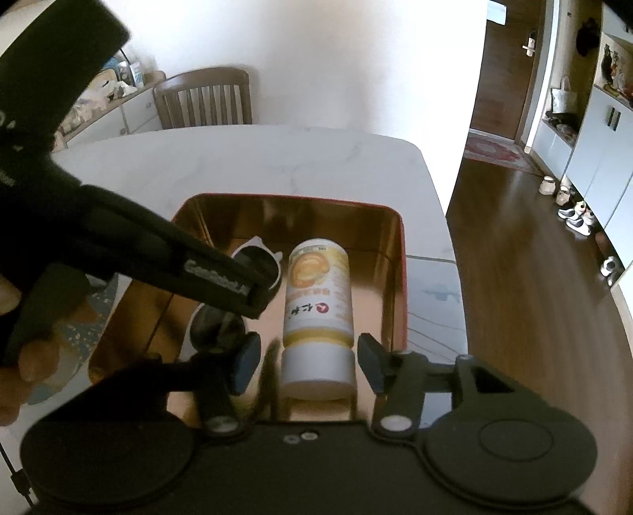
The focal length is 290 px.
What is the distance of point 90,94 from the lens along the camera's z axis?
660 millimetres

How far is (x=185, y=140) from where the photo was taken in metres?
0.468

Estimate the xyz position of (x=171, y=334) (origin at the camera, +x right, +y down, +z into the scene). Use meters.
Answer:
(-0.109, 0.050, 0.213)

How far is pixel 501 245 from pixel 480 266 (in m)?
0.243

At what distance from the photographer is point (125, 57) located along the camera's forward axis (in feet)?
2.670

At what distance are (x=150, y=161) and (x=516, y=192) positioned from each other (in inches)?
82.84

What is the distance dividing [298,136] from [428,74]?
2.464 ft

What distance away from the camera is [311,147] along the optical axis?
16.19 inches

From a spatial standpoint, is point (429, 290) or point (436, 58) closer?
point (429, 290)

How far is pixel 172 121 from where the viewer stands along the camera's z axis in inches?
41.33

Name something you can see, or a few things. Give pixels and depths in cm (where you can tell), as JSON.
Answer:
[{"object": "bottle", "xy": [316, 304], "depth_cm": 17.4}, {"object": "tin", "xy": [399, 277], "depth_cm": 18.5}, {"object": "sunglasses", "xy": [257, 247]}]

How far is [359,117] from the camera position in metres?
1.012

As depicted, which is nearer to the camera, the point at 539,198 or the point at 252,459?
the point at 252,459

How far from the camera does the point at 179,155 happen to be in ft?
1.407

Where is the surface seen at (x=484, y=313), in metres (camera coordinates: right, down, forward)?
(0.720, 0.172, 1.052)

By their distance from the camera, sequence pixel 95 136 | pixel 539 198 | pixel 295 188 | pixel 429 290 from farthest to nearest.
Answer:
pixel 539 198, pixel 95 136, pixel 295 188, pixel 429 290

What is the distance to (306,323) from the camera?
0.550 feet

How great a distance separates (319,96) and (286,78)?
145mm
